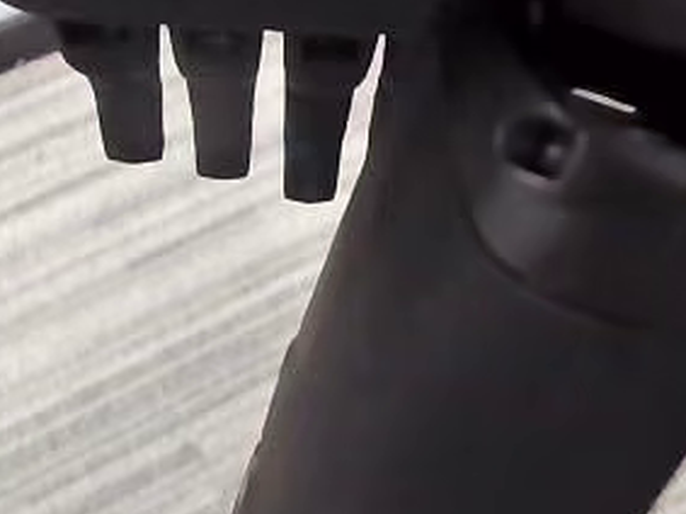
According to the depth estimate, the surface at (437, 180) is 72 mm from the camera.
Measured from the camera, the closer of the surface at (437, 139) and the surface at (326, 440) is the surface at (437, 139).
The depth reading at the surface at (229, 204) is 666 mm.
